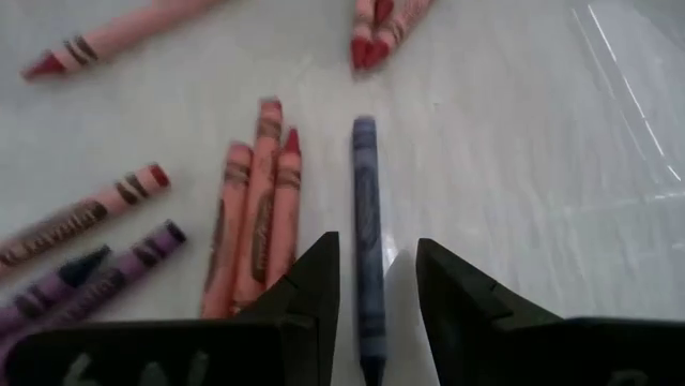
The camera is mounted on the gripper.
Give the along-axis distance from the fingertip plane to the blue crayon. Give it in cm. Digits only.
0.9

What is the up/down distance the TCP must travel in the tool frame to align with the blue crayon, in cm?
up: 0.1

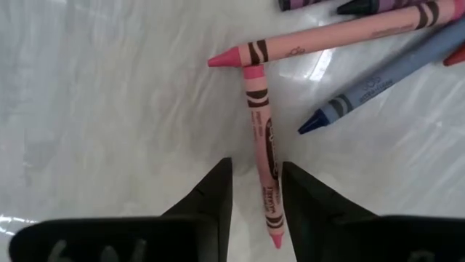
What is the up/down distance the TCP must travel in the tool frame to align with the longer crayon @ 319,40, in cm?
up: 5.7

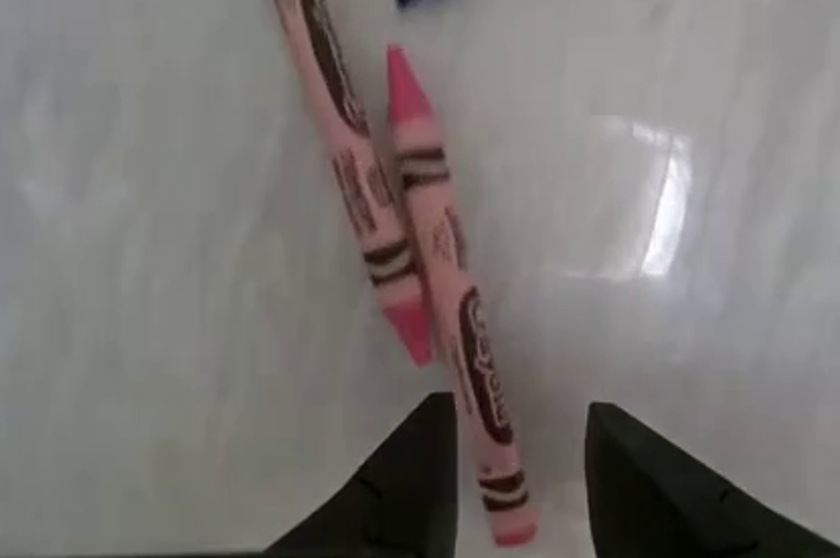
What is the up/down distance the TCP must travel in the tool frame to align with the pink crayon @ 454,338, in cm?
up: 1.2

